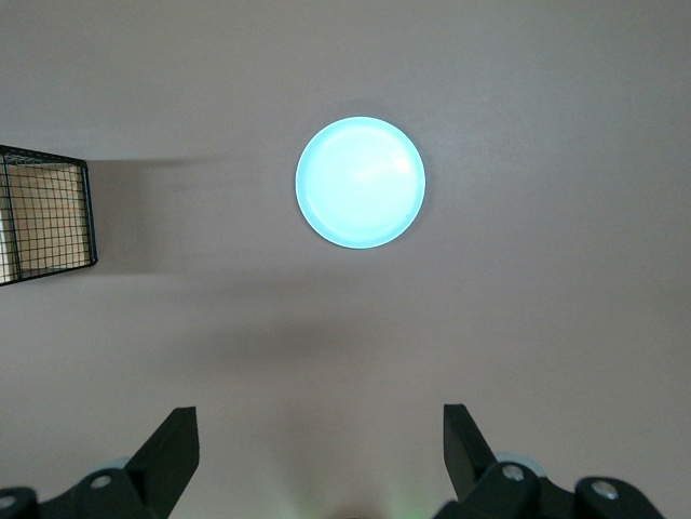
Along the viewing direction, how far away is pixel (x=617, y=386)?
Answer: about 634mm
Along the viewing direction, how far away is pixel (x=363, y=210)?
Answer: about 609mm
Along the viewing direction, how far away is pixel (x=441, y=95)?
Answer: about 587mm
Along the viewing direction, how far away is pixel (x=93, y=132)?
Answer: about 613mm
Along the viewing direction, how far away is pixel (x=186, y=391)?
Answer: about 666mm
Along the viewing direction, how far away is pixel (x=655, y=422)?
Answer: about 640mm
